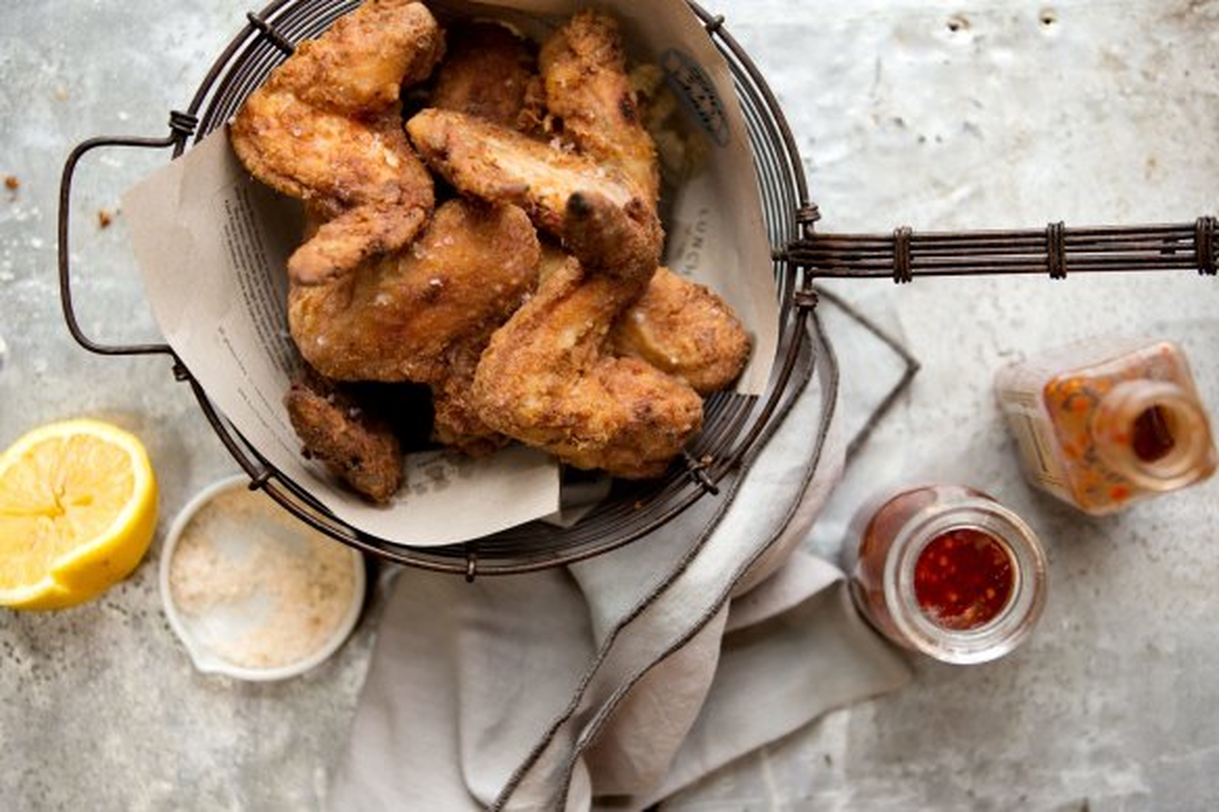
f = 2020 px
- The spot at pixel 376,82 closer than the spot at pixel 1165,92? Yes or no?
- Yes
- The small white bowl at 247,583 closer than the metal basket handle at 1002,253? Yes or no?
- No
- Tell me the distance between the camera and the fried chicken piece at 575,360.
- ~0.717 meters
